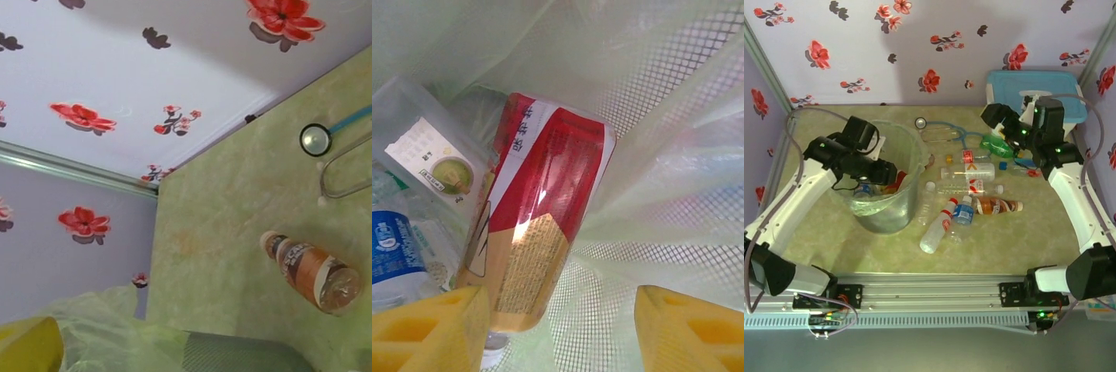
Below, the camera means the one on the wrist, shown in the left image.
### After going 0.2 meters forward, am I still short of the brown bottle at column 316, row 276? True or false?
True.

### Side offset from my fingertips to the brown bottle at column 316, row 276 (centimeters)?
8.0 centimeters right.

